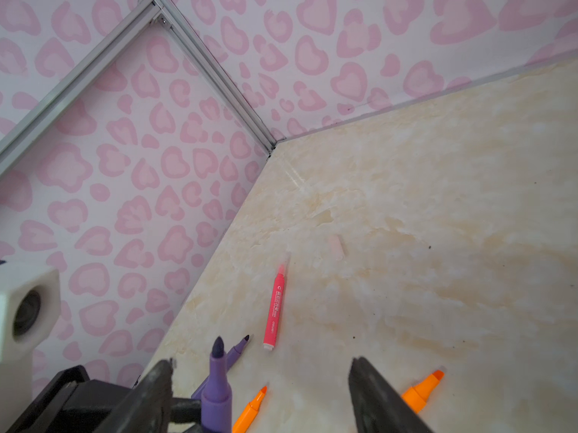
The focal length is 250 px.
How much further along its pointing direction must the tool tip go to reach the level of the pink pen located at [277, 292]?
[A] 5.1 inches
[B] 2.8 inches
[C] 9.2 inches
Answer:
[C]
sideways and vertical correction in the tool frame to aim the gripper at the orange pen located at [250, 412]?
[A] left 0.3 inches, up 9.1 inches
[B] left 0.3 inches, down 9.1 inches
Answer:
[B]
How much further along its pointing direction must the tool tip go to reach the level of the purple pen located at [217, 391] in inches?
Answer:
0.5 inches
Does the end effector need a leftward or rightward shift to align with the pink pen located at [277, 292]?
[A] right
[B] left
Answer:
[A]
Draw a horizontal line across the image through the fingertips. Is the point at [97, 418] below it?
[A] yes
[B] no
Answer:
[A]
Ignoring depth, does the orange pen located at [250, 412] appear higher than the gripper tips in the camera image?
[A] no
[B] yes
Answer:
[A]
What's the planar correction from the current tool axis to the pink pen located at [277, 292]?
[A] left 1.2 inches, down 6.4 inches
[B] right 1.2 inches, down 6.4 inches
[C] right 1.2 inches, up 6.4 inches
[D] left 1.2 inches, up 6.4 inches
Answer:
[B]
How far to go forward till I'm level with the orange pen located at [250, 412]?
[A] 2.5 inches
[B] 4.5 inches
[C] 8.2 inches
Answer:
[B]
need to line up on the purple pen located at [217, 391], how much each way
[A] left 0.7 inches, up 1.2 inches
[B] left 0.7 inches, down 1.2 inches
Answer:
[B]
